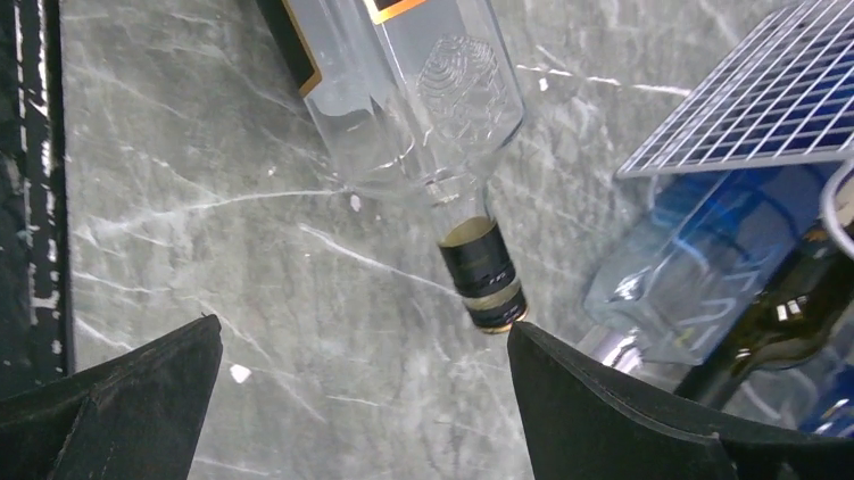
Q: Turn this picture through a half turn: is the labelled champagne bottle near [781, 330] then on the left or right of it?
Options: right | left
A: left
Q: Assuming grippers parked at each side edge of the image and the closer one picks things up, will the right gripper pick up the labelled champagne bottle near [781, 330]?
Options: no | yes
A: yes
